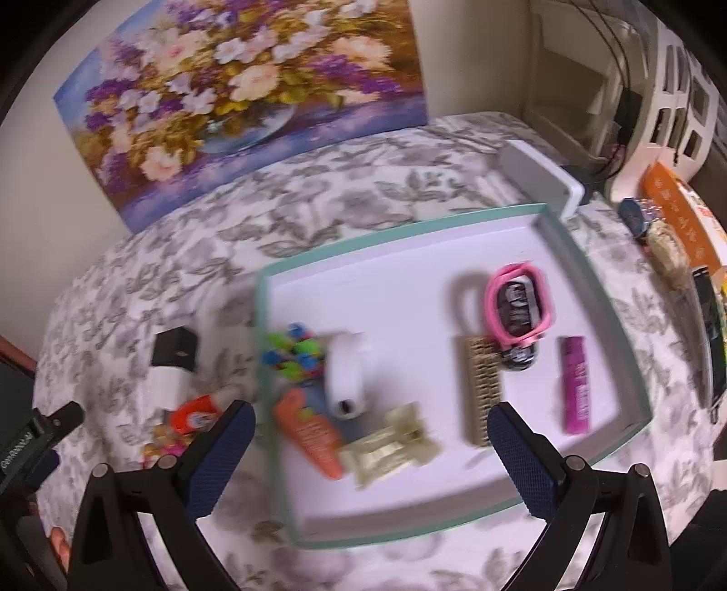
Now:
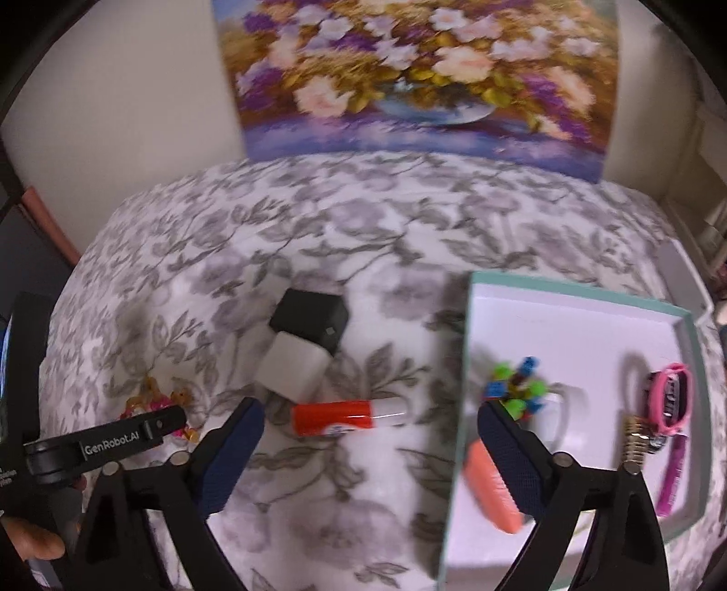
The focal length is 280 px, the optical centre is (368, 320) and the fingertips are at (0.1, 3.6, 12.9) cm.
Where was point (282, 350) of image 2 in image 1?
[160, 379]
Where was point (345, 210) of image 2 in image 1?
[188, 255]
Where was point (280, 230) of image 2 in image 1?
[152, 289]
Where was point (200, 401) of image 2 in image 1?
[134, 435]
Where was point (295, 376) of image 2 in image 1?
[170, 394]
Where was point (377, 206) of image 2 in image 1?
[209, 241]
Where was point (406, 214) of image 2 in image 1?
[230, 238]
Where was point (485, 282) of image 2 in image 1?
[276, 272]
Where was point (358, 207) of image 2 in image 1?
[197, 248]
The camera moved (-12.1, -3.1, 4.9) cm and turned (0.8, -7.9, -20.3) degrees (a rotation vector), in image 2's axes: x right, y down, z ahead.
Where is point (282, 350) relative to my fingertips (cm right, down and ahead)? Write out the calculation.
Match in image 1: (160, 379)
Lens distortion: too large to triangulate
Depth ~ 19.0 cm
Right of the camera ~ -6.1 cm
Down from the camera ~ 2.2 cm
Offset = (right, down, depth) - fingertips = (-6.1, 2.2, 19.0) - (0.1, 3.6, 12.9) = (-6.2, -1.4, 6.1) cm
Between the fingers? no
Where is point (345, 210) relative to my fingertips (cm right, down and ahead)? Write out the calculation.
Match in image 1: (188, 255)
Lens distortion: too large to triangulate
Depth ~ 27.6 cm
Right of the camera ~ -2.4 cm
Down from the camera ~ -11.4 cm
Offset = (right, down, depth) - fingertips = (-2.4, -11.4, 27.6) - (0.1, 3.6, 12.9) = (-2.5, -15.0, 14.7) cm
Between the fingers? no
